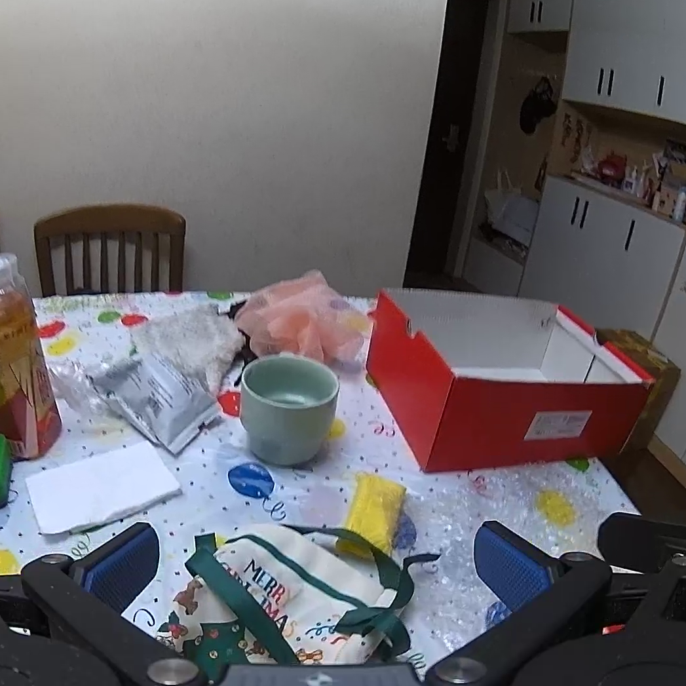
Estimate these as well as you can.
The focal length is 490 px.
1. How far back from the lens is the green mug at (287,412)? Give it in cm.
40.2
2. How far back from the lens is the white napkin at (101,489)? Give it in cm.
38.9
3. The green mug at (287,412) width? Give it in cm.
8.2
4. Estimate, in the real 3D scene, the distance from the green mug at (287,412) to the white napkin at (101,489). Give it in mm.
174
